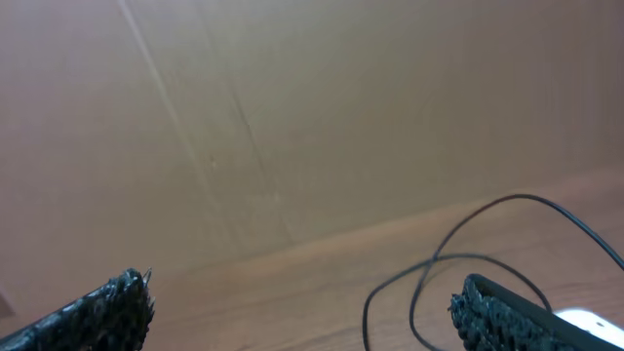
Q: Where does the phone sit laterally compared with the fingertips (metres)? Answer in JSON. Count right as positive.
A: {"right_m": 0.27}
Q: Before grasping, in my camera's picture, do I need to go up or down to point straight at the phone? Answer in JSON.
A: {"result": "down"}
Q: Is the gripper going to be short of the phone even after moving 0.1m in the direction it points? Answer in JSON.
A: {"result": true}
